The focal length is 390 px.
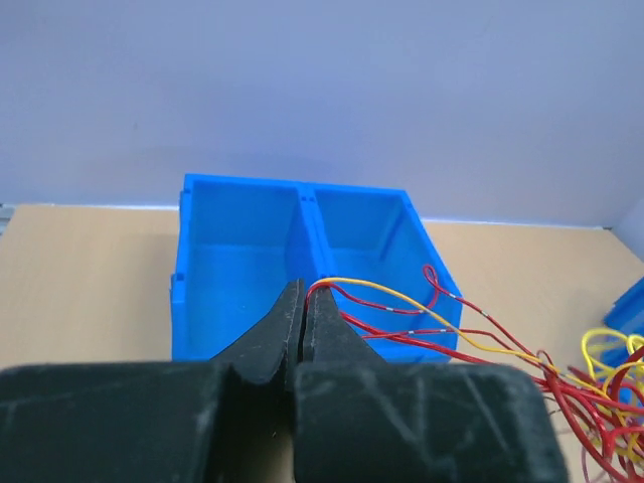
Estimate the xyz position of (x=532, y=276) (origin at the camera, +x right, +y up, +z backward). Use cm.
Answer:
(36.3, -5.1, -68.2)

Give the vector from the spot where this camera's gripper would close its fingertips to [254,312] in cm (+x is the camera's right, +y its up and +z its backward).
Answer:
(-8.3, -6.5, -34.4)

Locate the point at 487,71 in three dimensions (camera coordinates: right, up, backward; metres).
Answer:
(0.231, 0.249, -0.555)

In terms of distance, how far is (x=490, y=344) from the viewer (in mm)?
545

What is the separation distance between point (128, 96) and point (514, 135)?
0.58 meters

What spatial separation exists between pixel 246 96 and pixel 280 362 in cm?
49.8

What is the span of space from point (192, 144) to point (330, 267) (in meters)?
0.28

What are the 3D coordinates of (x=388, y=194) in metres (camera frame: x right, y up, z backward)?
(0.090, 0.074, -0.557)

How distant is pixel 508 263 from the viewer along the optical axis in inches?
27.31

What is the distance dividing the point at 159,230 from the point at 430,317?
39.3cm

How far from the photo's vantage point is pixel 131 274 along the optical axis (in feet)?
1.64

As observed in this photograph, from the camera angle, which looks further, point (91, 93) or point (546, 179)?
point (546, 179)

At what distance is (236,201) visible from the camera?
1.720 feet

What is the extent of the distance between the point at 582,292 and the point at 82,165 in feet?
2.68

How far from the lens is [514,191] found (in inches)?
29.11

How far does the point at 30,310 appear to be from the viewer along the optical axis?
43.3 centimetres

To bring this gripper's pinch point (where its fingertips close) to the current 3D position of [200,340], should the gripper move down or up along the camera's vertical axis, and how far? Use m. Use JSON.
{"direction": "down", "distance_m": 0.090}

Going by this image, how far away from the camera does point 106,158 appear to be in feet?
1.75

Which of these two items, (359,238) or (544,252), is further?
(544,252)

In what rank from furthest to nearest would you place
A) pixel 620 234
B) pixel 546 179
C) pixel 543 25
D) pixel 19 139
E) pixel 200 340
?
pixel 620 234 > pixel 546 179 > pixel 543 25 > pixel 19 139 > pixel 200 340

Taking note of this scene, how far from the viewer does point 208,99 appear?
19.83 inches

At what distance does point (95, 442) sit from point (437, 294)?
45.0 cm

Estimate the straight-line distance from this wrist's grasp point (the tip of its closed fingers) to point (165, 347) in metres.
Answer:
0.35

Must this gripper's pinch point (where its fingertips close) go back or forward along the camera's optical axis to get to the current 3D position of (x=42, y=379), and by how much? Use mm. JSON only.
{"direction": "back", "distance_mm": 117}

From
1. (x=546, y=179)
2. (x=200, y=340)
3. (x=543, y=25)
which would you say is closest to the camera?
(x=200, y=340)

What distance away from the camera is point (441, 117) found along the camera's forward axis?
593 millimetres
